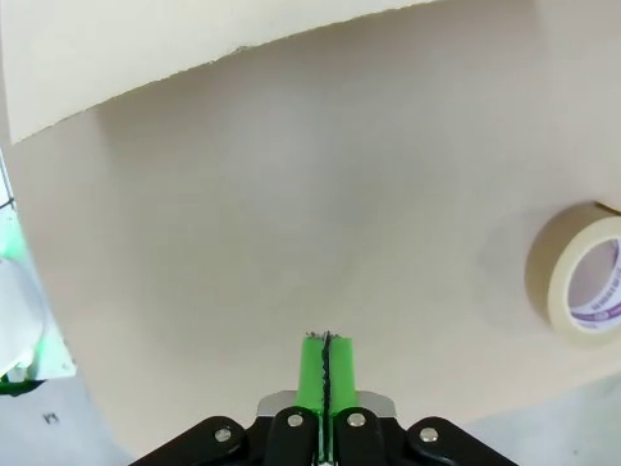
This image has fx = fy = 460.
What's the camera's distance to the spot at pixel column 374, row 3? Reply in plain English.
Depth: 0.19 metres.

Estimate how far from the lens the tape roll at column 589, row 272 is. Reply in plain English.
Estimated at 0.36 metres.

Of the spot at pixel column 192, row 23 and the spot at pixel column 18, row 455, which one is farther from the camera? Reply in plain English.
The spot at pixel column 18, row 455, it's more distant.

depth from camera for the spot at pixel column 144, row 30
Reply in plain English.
Depth: 0.21 metres.

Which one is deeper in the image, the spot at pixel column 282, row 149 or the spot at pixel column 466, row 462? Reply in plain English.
That would be the spot at pixel column 282, row 149.

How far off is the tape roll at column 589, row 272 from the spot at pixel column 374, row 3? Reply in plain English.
About 0.31 metres.

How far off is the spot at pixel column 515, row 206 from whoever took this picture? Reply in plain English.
Around 0.35 metres.

